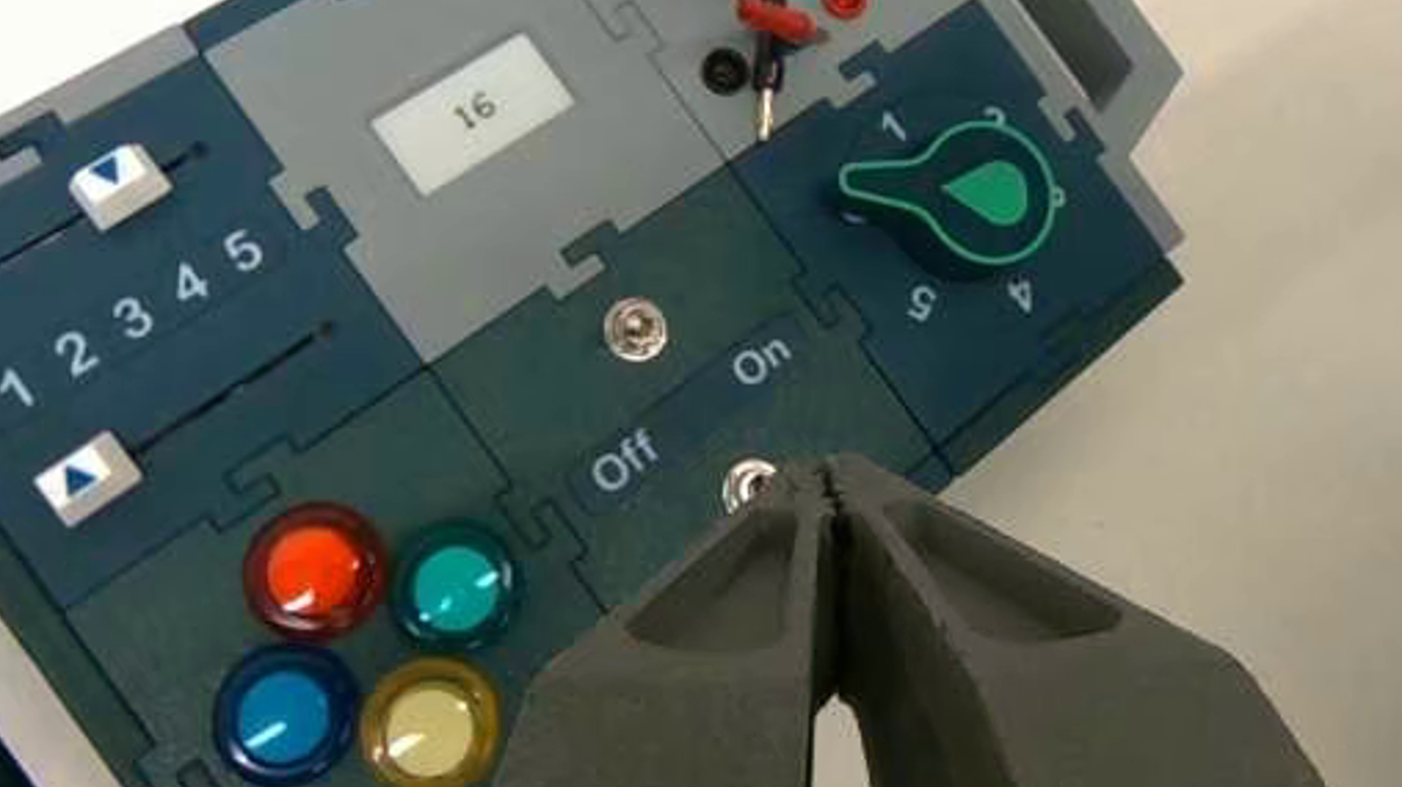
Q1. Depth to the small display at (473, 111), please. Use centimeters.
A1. Depth: 32.5 cm.

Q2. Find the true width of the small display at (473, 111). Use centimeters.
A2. roughly 2.5 cm

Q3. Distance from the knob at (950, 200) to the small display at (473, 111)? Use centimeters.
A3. Estimated: 13.3 cm.

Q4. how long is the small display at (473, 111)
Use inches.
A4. Probably 1.9 in.

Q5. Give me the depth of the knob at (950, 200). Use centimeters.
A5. Maybe 33.2 cm.

